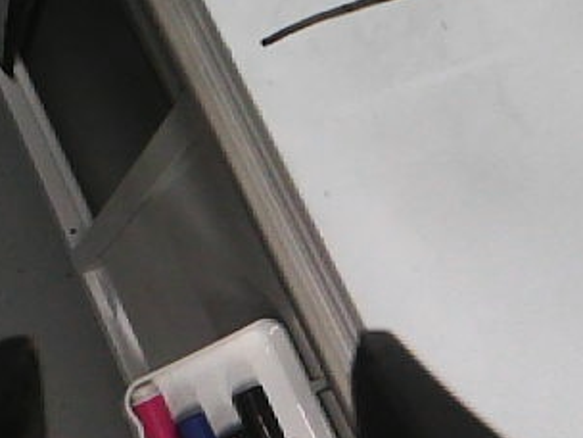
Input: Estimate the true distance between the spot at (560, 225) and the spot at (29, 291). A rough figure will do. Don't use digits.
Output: ninety-one centimetres
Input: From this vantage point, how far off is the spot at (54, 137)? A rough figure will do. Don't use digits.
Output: seventy centimetres
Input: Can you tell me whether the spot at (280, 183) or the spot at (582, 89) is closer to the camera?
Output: the spot at (582, 89)
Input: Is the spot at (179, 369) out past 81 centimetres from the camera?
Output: no
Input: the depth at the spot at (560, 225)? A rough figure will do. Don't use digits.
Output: twenty-eight centimetres
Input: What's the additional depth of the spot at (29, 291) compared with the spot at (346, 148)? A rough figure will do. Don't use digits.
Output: seventy-nine centimetres
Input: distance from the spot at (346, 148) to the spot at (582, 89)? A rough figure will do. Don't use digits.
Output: seven centimetres
